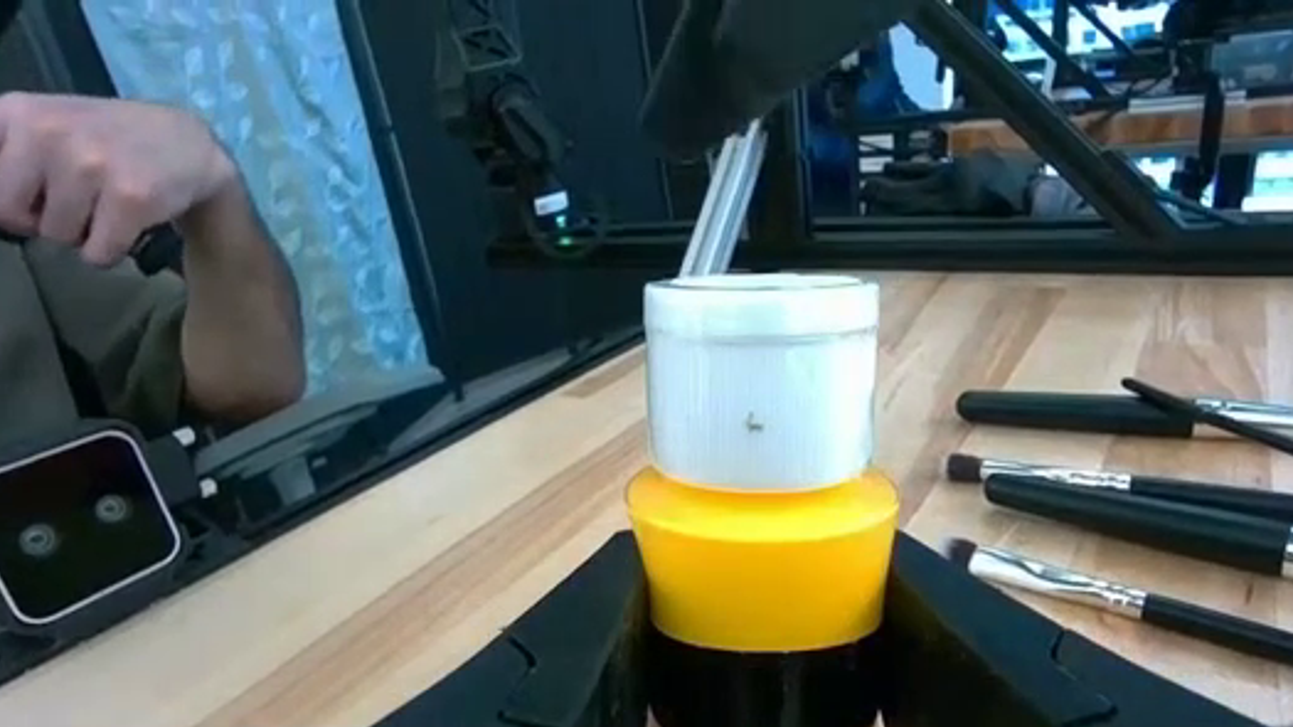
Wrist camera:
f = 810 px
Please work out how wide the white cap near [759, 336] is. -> 2.5 cm wide.
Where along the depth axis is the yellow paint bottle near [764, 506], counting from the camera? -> Approximately 8.6 cm.
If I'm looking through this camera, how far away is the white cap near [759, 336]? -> 8.2 cm.
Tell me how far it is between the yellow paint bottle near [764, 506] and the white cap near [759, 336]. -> Somewhere around 1.8 cm.
